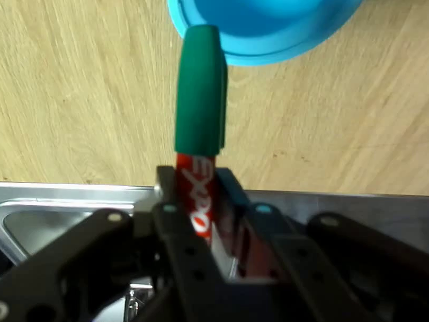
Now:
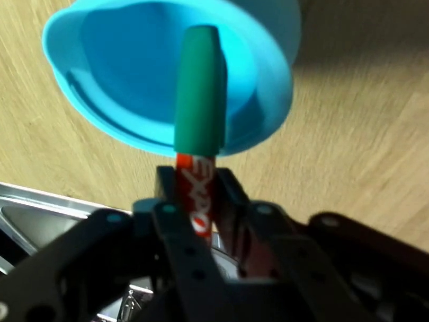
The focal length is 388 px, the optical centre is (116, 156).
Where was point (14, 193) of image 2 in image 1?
[24, 195]
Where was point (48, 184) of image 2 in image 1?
[68, 172]
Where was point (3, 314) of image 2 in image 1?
on the gripper
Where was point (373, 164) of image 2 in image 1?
[380, 81]
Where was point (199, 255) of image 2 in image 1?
on the gripper
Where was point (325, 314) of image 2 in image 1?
on the gripper
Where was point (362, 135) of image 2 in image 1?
[373, 52]
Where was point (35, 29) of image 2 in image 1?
out of view
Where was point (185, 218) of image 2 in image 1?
on the gripper
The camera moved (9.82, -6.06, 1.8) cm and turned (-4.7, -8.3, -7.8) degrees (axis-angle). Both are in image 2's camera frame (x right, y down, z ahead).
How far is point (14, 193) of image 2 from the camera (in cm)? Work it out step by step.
Match in image 1: (24, 195)
Lens distortion: small
Without the rotation = (24, 195) rotated by (4.7, 8.3, 7.8) degrees = (80, 154)
Shift in x = 80 - 14 = 66 px
Pixels from centre = 80 - 116 = -36 px
Depth = (focal length * move right - pixels from centre * move ahead) / shift = (388 * 9.82 - (-36) * 1.8) / 66 = (3810.16 - (-64.8)) / 66 = 3874.96 / 66 = 58.7 cm
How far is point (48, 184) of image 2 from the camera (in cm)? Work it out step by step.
Match in image 1: (68, 172)
Lens distortion: small
Without the rotation = (68, 172) rotated by (4.7, 8.3, 7.8) degrees = (125, 137)
Shift in x = 125 - 48 = 77 px
Pixels from centre = 125 - 116 = 9 px
Depth = (focal length * move right - pixels from centre * move ahead) / shift = (388 * 9.82 - 9 * 1.8) / 77 = (3810.16 - 16.2) / 77 = 3793.96 / 77 = 49.3 cm
